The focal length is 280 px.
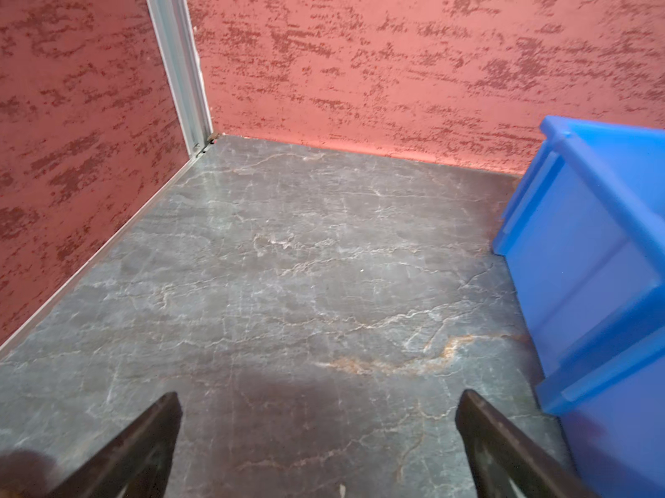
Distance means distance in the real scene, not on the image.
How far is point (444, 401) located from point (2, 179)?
0.374 meters

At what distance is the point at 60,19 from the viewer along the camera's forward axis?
0.238 metres

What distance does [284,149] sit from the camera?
0.405m

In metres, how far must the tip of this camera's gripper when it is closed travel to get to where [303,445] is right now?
0.091

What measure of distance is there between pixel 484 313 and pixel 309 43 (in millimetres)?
360

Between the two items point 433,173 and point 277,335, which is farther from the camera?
point 433,173

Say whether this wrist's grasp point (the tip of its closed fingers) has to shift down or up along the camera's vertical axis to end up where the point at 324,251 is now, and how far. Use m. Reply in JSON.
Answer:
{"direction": "up", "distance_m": 0.048}

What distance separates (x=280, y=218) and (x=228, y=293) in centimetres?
10.0

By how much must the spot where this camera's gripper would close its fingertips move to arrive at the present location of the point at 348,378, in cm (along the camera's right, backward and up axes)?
(1.6, -9.9, -3.2)

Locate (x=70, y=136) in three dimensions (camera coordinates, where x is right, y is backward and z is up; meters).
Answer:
(-0.259, -0.263, 0.104)

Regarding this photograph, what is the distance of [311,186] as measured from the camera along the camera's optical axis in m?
0.346

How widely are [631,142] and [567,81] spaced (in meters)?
0.177

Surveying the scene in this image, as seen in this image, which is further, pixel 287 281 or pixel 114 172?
pixel 114 172

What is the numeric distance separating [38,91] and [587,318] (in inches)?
17.28

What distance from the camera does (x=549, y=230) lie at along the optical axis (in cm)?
21.8

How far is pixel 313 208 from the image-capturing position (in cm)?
31.7

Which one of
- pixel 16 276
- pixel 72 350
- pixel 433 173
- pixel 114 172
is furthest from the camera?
pixel 433 173

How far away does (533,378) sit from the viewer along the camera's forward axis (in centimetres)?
20.2

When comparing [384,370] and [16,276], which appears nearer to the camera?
[384,370]

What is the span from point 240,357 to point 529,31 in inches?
17.15

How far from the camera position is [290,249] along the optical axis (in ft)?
0.888

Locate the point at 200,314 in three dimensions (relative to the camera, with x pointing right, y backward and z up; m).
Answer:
(-0.104, -0.216, -0.048)

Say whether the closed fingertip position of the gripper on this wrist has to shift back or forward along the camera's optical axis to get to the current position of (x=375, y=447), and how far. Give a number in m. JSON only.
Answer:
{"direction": "forward", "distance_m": 0.073}

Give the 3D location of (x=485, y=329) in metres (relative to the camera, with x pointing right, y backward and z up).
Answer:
(0.119, -0.227, -0.059)

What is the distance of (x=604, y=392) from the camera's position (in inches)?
5.90

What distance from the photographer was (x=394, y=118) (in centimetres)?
40.9

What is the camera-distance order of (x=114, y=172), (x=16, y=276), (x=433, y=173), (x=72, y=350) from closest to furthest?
(x=72, y=350) < (x=16, y=276) < (x=114, y=172) < (x=433, y=173)
